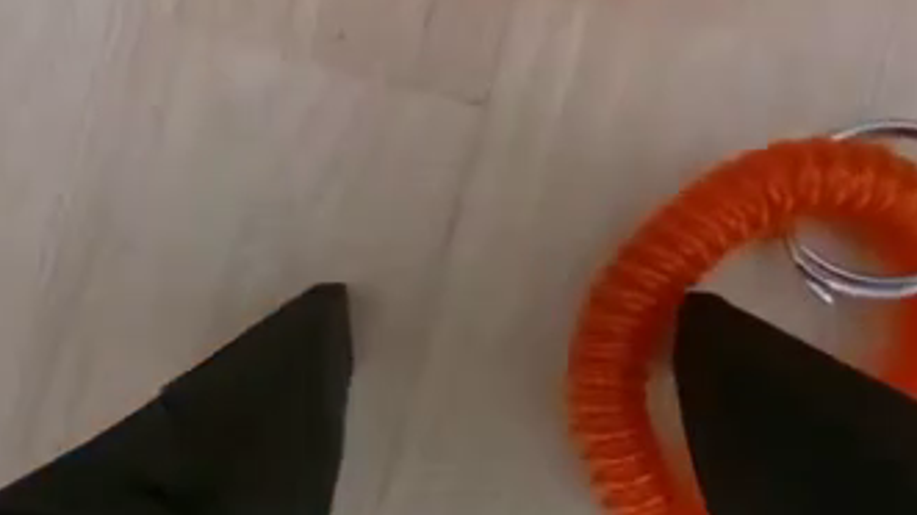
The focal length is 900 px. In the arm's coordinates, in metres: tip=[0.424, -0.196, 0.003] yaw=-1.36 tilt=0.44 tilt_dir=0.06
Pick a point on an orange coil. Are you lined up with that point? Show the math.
Orange coil: pixel (840, 184)
Spot straight below the gripper: (503, 326)
Error right in the picture ≈ 0.034 m
Error up in the picture ≈ 0.016 m
Picture right, in the arm's axes = (cos(yaw), sin(yaw)) = (cos(-1.36), sin(-1.36)) = (0.209, -0.978)
Picture up, in the arm's axes = (-sin(yaw), cos(yaw)) = (0.978, 0.209)
Move = error right · picture right + error up · picture up = 0.034 · (0.209, -0.978) + 0.016 · (0.978, 0.209) = (0.023, -0.030) m
Goal = tip + move = (0.424, -0.196) + (0.023, -0.030) = (0.447, -0.226) m
Length of the move = √(0.023² + (-0.030)²) = 0.038 m
Lined up (within 0.02 m)? 0.038 ≥ 0.02, so no
